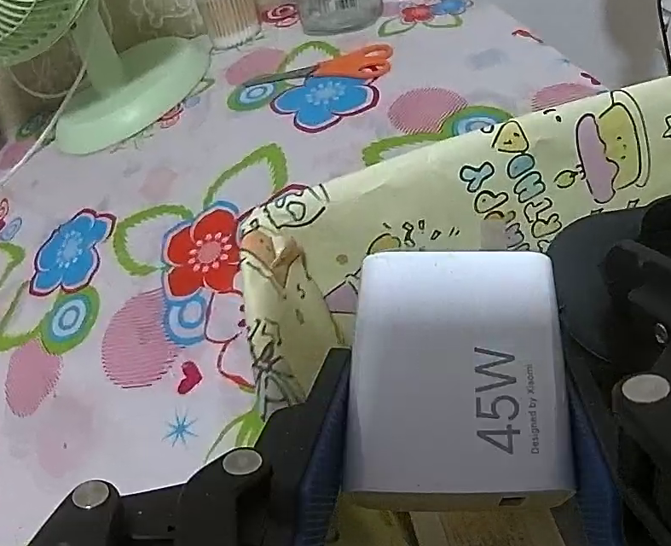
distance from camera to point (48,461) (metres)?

approximately 0.243 m

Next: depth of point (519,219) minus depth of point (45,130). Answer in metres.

approximately -0.284 m

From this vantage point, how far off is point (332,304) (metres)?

approximately 0.190 m

